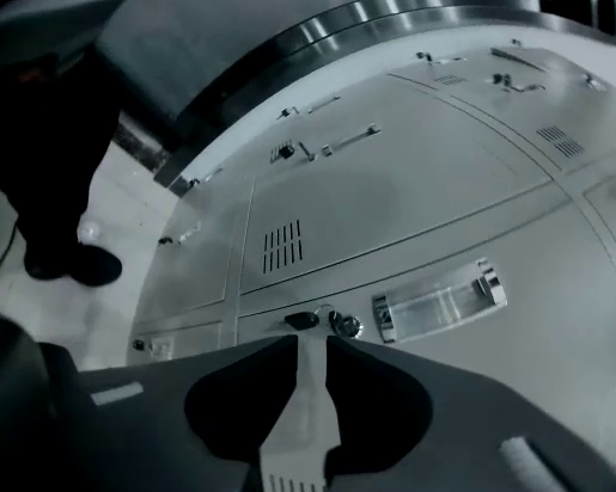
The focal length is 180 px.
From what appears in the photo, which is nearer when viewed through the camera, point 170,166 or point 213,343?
point 213,343

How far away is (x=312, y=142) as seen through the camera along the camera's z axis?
0.362 metres

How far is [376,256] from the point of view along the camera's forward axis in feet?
0.579

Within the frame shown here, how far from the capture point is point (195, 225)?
47.4cm

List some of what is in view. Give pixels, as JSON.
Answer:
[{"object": "grey sheet-metal locker door", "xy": [531, 348]}]

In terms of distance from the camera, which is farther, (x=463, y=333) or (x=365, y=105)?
(x=365, y=105)

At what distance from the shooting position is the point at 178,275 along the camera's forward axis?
38.2 centimetres

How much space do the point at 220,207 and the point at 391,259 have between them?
417 millimetres

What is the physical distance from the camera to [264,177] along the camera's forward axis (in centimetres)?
38.6

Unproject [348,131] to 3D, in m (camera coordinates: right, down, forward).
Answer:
(0.077, -0.224, 0.318)

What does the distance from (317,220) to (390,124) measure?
22.5 centimetres

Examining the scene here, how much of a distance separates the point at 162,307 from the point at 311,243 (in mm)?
414

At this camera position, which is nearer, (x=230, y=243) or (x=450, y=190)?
(x=450, y=190)

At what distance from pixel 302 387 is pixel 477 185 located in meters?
0.286

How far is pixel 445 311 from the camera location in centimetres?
12.4

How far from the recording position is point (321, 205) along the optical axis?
0.250 m

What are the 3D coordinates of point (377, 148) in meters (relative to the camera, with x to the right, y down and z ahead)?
(0.106, -0.153, 0.254)

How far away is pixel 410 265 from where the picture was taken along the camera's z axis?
155mm
